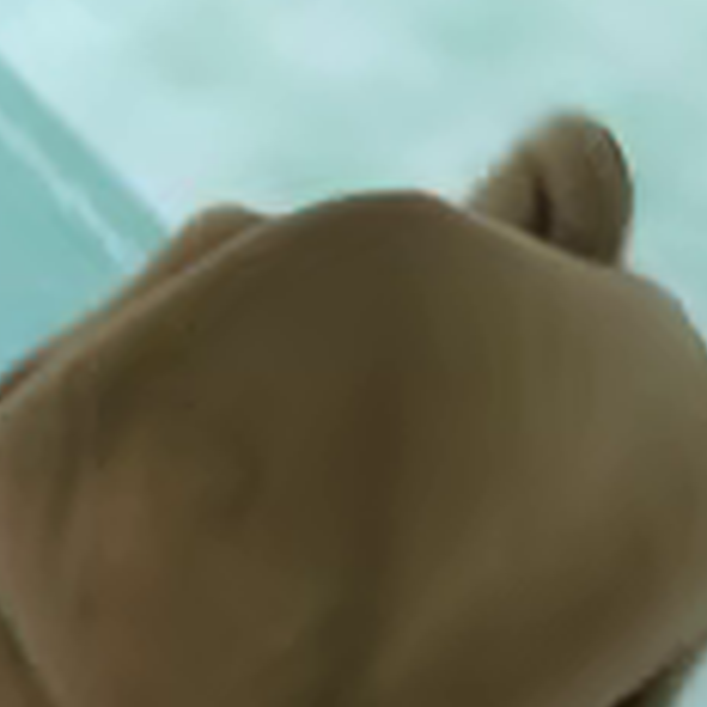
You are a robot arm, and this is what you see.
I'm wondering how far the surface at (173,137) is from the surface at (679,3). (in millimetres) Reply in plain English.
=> Roughly 187 mm in a straight line.
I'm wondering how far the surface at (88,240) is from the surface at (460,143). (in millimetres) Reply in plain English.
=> Roughly 143 mm in a straight line.
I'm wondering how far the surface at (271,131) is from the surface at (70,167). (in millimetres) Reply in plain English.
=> Roughly 80 mm in a straight line.
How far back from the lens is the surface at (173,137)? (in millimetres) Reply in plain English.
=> Depth: 543 mm.
